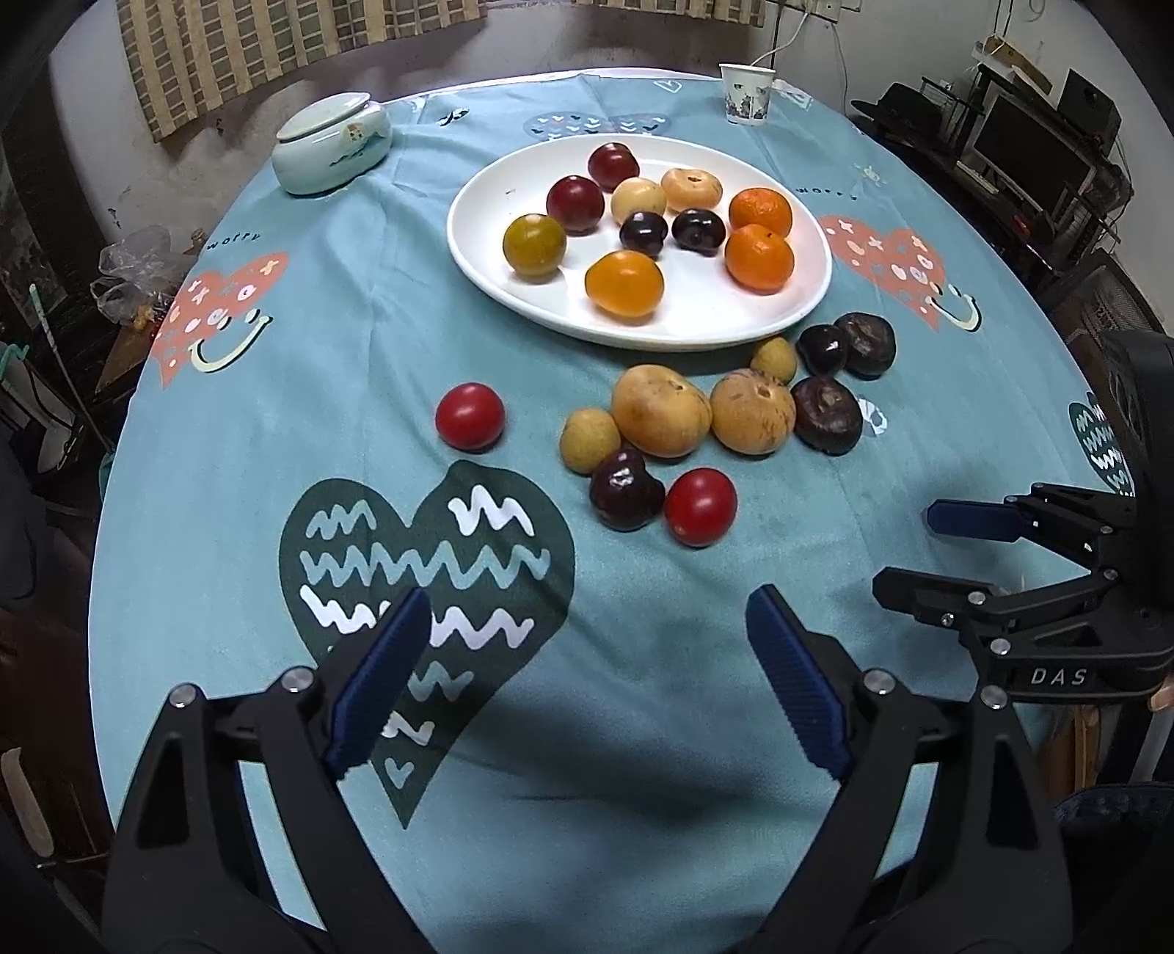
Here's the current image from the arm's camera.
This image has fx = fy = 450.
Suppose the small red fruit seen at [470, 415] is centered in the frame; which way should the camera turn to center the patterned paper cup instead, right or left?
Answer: right
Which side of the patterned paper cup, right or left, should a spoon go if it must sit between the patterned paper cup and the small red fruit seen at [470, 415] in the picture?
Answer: left
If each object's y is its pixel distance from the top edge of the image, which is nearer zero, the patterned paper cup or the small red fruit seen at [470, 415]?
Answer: the patterned paper cup
